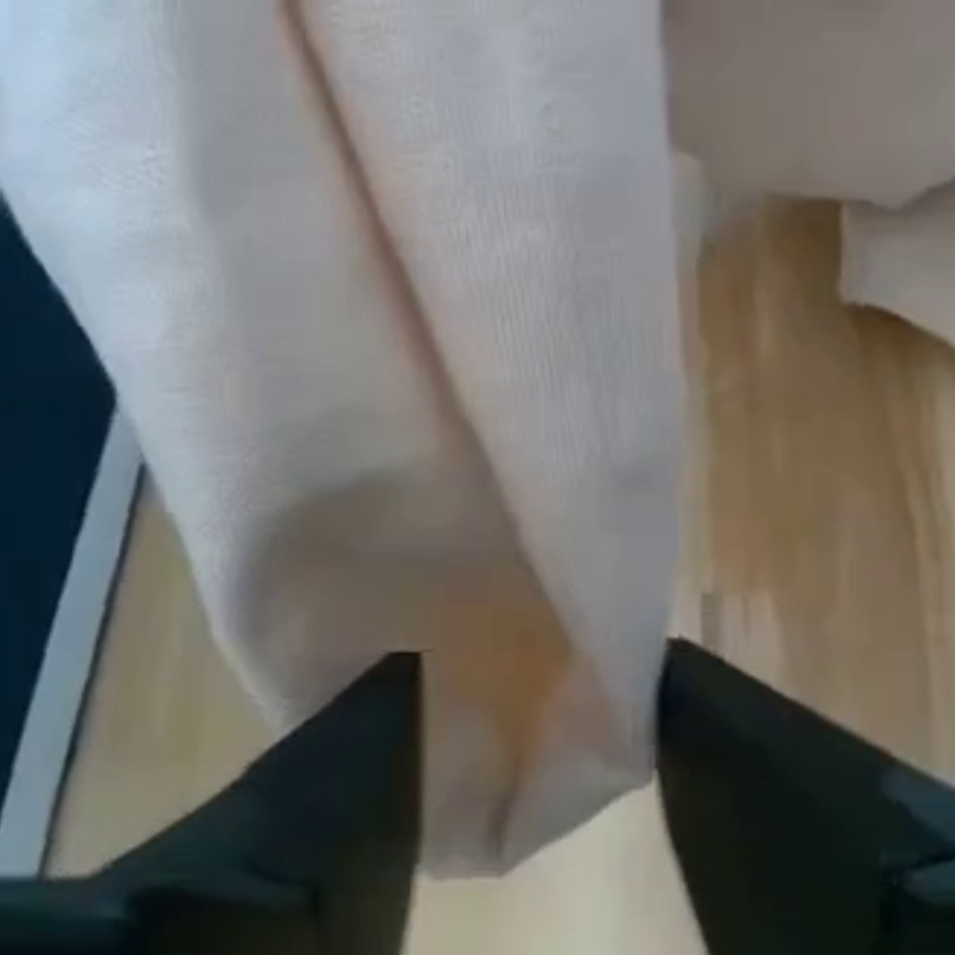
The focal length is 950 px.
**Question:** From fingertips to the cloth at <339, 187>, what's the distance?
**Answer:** 6.0 centimeters

